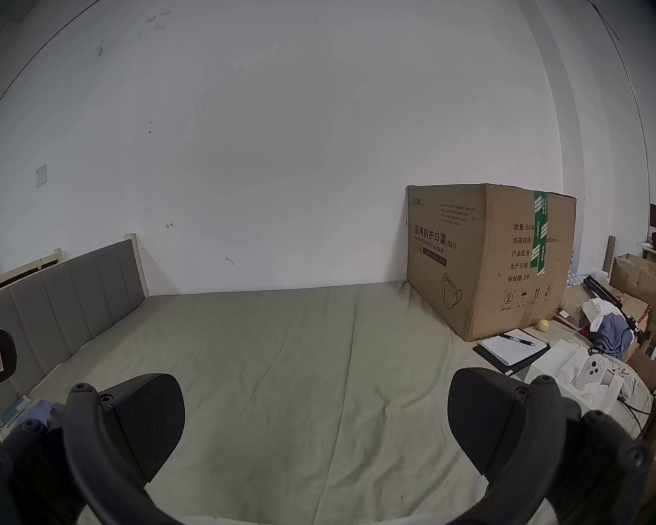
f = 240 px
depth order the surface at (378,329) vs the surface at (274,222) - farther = surface at (274,222)
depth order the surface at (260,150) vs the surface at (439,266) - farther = surface at (260,150)
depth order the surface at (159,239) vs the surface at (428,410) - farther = surface at (159,239)
